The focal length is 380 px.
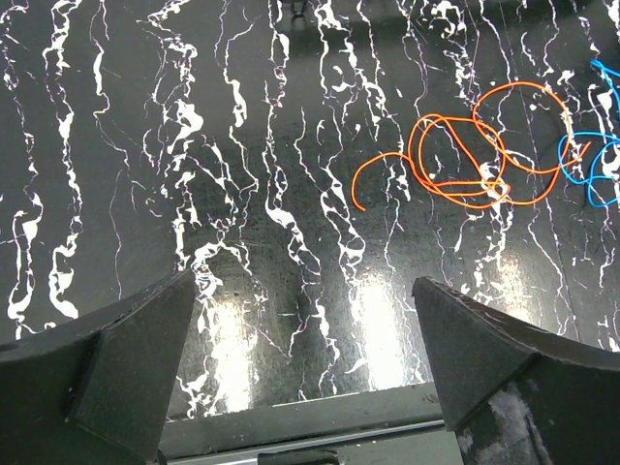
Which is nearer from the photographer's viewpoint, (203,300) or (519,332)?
(519,332)

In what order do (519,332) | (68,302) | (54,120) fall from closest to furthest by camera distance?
(519,332), (68,302), (54,120)

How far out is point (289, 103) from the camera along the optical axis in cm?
39.0

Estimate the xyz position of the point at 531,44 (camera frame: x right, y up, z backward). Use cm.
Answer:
(24.0, 21.0, -40.7)

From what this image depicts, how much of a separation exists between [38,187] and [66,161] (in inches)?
1.45

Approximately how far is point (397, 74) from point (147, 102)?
0.861 ft

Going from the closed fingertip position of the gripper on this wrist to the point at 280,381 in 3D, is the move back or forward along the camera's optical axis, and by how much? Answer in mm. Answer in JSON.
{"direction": "forward", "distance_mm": 198}

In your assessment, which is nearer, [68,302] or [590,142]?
[68,302]

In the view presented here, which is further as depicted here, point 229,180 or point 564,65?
point 564,65

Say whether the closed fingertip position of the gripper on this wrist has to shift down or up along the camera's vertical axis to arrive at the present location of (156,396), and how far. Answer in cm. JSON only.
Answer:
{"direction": "down", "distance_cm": 2.8}

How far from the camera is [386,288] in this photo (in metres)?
0.363

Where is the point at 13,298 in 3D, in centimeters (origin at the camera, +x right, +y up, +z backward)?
(-28.2, -5.9, -35.3)

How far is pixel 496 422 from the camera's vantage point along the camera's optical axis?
8.9 centimetres

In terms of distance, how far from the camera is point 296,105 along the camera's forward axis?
39.0 centimetres

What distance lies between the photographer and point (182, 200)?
37.2 centimetres

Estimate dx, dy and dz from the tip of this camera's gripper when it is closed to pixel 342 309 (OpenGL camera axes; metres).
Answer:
(0.031, -0.050, -0.210)

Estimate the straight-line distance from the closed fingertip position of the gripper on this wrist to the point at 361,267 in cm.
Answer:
22.2

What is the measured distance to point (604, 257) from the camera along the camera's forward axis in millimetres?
372

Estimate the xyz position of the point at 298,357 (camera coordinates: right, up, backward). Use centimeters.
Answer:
(-1.2, -11.3, -35.1)

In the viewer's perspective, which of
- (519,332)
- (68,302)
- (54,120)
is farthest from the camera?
(54,120)

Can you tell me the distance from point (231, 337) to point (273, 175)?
0.161 metres

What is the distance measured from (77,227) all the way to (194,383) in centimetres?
18.9

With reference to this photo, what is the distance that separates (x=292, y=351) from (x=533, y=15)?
1.454 ft

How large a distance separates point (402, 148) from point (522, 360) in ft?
1.086

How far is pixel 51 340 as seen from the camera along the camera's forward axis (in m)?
0.077

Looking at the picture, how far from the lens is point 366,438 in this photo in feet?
1.125

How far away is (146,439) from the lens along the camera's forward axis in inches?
4.10
